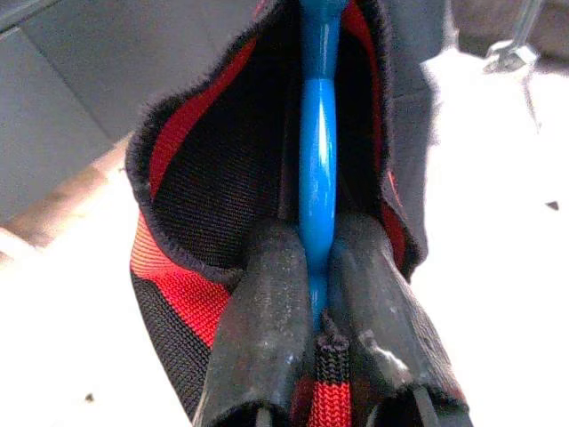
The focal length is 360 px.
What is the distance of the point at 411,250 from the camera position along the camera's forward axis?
0.311ft

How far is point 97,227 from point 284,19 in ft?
3.482

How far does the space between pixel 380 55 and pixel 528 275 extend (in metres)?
0.842

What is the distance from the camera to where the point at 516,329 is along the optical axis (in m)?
0.702

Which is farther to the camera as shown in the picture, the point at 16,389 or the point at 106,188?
the point at 106,188

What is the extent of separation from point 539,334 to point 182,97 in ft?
2.765

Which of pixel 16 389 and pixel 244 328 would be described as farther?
pixel 16 389

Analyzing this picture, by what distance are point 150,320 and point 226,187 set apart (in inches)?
1.67

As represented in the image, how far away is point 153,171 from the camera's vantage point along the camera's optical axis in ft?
0.239

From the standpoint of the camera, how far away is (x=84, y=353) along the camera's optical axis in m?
0.803

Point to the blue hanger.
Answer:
(317, 178)

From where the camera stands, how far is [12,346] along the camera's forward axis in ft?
2.761

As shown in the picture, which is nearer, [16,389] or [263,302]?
[263,302]

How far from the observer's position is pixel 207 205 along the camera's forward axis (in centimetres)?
9.5

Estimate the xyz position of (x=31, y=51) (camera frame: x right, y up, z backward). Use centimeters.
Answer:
(-49.4, 31.4, -68.6)

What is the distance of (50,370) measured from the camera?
79.5 centimetres

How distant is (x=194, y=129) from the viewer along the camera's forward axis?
0.085 m

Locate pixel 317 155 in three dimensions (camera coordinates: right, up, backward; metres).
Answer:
(0.007, 0.014, -0.087)
